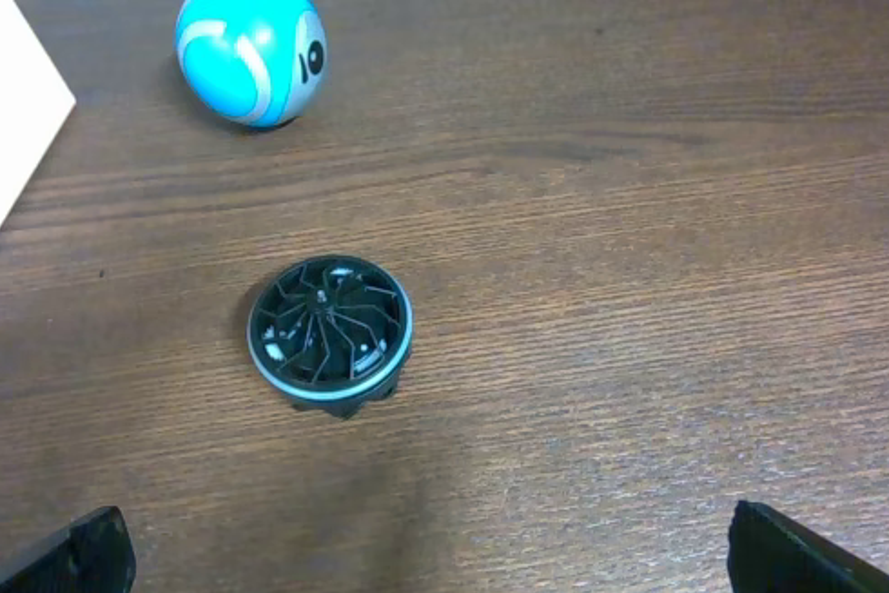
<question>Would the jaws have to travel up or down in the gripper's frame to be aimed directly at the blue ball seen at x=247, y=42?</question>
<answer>up</answer>
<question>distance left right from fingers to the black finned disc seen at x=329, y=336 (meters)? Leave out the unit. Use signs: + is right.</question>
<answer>-0.027</answer>
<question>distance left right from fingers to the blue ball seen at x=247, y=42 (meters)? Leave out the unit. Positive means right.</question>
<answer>-0.063</answer>
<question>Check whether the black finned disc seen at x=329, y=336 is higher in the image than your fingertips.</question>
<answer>Yes.</answer>
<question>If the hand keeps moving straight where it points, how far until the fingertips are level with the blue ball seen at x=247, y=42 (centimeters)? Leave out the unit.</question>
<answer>17.0</answer>
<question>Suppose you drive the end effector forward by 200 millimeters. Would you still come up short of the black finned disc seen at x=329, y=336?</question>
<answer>No.</answer>
